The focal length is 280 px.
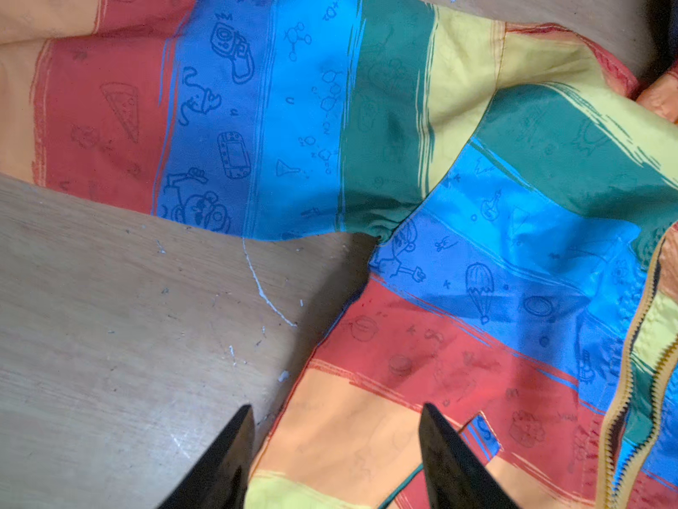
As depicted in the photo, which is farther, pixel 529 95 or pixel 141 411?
pixel 529 95

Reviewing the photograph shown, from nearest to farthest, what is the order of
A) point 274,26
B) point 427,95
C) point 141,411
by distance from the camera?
1. point 141,411
2. point 274,26
3. point 427,95

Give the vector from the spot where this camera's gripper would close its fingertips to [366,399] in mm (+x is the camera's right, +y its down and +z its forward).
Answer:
(21, 30, 74)

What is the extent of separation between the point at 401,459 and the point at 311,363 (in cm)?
7.6

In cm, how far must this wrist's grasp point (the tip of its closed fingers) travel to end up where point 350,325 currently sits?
7.8

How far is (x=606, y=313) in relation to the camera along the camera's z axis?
0.690 ft

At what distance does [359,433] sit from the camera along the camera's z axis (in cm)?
16.6

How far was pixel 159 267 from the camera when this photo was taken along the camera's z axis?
157mm

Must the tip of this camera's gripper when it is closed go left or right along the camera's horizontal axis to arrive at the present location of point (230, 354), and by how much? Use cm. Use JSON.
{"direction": "left", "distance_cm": 5.8}

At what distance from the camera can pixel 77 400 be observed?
143 mm

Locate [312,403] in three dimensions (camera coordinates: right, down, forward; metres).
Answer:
(-0.015, 0.079, 0.162)

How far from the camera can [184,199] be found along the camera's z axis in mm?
160

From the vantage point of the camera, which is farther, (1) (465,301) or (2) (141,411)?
(1) (465,301)

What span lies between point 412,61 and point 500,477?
258mm

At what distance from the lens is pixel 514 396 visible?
187mm

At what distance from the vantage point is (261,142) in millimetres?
174

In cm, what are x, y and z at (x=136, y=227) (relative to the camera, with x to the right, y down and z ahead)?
(-11.6, -1.5, 15.7)

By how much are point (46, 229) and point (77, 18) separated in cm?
11.8

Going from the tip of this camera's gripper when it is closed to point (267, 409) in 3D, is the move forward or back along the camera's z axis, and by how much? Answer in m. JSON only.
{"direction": "forward", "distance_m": 0.066}

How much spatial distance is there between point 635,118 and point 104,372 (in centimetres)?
35.6

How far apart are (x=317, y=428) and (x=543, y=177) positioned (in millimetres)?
213

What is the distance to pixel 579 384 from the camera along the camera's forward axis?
19.2cm

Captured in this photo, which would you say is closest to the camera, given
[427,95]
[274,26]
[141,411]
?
[141,411]

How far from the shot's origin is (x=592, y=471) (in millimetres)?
188

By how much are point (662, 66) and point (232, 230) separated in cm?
37.9

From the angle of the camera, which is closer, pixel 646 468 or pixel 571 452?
pixel 571 452

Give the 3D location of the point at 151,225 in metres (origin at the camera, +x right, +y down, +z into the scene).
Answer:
(-0.108, -0.015, 0.159)
